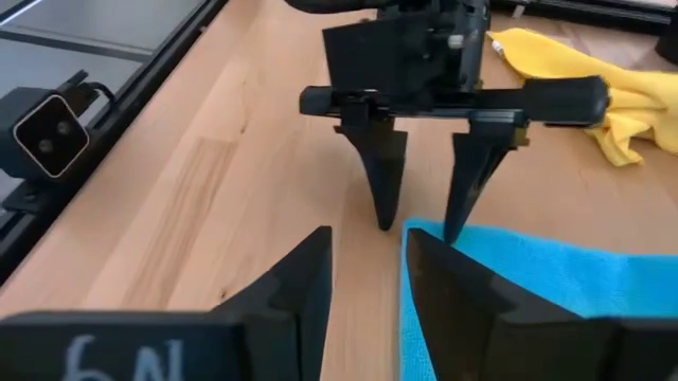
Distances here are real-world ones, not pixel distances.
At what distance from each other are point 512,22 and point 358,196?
1.377 ft

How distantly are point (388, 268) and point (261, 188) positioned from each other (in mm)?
110

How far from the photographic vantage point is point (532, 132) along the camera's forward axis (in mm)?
339

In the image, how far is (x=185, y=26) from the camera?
1.311ft

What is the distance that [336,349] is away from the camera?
195 mm

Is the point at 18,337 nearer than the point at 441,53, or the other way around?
the point at 18,337

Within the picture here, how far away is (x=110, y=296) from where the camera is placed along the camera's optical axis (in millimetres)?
200

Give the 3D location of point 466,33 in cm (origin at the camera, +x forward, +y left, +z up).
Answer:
(16.6, -6.2, 7.6)

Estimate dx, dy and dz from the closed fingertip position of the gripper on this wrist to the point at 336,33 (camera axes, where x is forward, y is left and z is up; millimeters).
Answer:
(66, 12, 99)

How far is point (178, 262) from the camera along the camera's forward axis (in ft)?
0.71

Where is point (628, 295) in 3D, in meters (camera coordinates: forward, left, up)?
(0.229, -0.195, -0.071)

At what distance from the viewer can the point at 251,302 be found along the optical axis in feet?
0.21

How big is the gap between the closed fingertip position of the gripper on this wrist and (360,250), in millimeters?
129

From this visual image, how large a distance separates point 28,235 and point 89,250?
1.55 inches

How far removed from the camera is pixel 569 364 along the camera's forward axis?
1.53 inches

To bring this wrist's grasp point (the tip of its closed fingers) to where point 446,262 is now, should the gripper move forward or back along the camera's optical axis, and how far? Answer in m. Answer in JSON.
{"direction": "back", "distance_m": 0.029}

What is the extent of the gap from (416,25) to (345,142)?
0.15m

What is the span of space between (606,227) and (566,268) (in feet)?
0.23

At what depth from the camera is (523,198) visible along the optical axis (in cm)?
28.2

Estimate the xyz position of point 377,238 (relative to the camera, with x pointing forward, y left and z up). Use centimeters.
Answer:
(24.4, -2.8, -3.4)

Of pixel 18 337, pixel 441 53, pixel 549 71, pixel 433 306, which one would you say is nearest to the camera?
pixel 18 337

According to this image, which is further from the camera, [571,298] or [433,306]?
[571,298]

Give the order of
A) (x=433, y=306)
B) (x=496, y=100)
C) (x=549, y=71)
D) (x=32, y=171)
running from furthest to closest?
(x=549, y=71) → (x=32, y=171) → (x=496, y=100) → (x=433, y=306)

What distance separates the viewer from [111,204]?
239 millimetres

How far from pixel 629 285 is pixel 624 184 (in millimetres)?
116

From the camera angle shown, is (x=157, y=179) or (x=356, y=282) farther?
(x=157, y=179)

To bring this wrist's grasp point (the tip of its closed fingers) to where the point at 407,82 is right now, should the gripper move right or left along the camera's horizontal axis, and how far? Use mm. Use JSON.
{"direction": "right", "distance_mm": 23}
